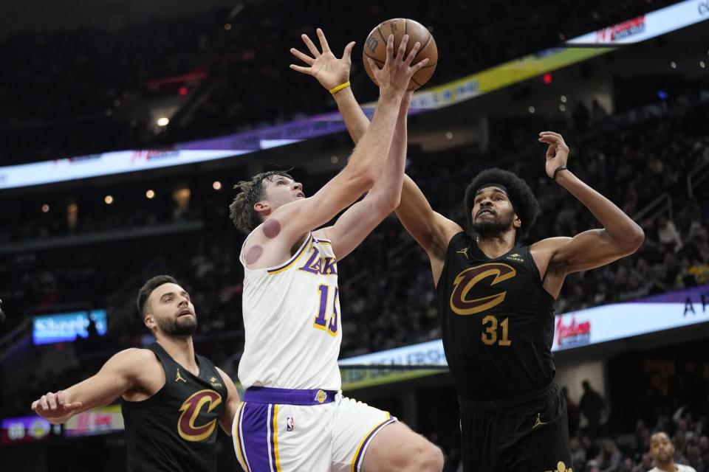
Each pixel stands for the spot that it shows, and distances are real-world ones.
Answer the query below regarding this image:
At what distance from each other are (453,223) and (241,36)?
28.4 m

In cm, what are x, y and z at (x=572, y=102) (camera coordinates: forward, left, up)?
(2573, -606, 372)

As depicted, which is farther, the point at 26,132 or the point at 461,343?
the point at 26,132

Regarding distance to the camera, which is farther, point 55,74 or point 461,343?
point 55,74

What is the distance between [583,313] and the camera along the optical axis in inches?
661

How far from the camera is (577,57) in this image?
74.6 feet

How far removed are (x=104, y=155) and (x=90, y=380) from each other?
2485 cm

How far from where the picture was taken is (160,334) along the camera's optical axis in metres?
6.27

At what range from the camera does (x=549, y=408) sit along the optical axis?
5.25 m

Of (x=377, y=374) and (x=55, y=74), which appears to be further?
(x=55, y=74)

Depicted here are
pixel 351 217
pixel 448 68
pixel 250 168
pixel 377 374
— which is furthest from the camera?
pixel 250 168

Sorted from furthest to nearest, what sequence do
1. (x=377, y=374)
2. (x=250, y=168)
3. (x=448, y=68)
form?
(x=250, y=168) → (x=448, y=68) → (x=377, y=374)

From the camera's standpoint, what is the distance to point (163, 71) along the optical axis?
33.9 meters

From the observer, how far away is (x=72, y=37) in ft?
116

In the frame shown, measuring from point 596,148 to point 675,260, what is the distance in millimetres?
6137

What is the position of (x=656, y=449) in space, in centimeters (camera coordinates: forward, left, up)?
(849, -277, -196)

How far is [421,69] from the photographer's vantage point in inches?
206

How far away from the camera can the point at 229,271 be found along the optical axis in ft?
89.1

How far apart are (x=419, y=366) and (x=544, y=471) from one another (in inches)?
518

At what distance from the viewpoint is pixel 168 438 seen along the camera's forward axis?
5.77 meters

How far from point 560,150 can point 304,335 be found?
2.21 m

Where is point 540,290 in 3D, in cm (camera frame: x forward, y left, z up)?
(543, -109, -32)

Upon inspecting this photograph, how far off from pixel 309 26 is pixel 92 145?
8317mm
